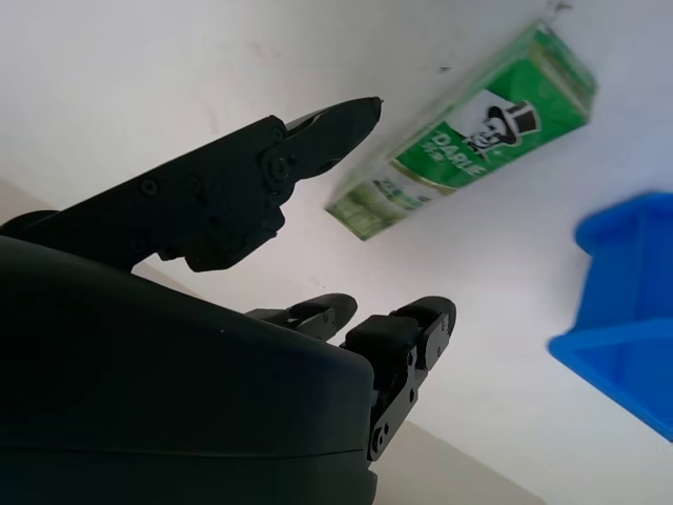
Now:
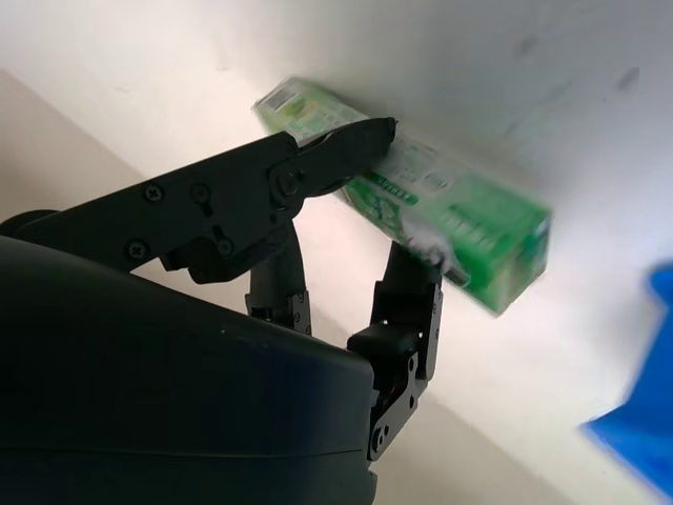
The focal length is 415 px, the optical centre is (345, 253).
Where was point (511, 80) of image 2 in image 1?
[442, 84]
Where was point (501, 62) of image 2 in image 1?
[432, 73]
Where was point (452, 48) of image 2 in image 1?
[397, 71]
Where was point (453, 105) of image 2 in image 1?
[405, 114]
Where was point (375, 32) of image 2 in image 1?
[340, 71]
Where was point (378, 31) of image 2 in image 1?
[341, 70]
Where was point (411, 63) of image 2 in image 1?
[369, 89]
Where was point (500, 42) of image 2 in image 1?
[428, 59]
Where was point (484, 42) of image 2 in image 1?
[417, 61]
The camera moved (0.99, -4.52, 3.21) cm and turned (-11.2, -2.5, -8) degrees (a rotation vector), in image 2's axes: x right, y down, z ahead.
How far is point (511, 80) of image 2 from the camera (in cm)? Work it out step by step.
Match in image 1: (442, 84)
Lens distortion: small
Corrected for the turn = (442, 84) rotated by (11.2, 2.5, 8) degrees = (504, -4)
Parallax in y = -4 - 80 = -84 px
Pixels from centre = -4 - 253 = -257 px
Depth = (focal length · move down - pixels from centre · move ahead) / parallax = (415 · (-4.52) - (-257) · 3.21) / (-84) = (-1875.8 - (-824.97)) / (-84) = -1050.83 / (-84) = 12.5 cm
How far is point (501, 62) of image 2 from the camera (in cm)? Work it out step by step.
Match in image 1: (432, 73)
Lens distortion: small
Corrected for the turn = (432, 73) rotated by (11.2, 2.5, 8) degrees = (496, -19)
Parallax in y = -19 - 62 = -81 px
Pixels from centre = -19 - 253 = -272 px
Depth = (focal length · move down - pixels from centre · move ahead) / parallax = (415 · (-4.52) - (-272) · 3.21) / (-81) = (-1875.8 - (-873.12)) / (-81) = -1002.68 / (-81) = 12.4 cm
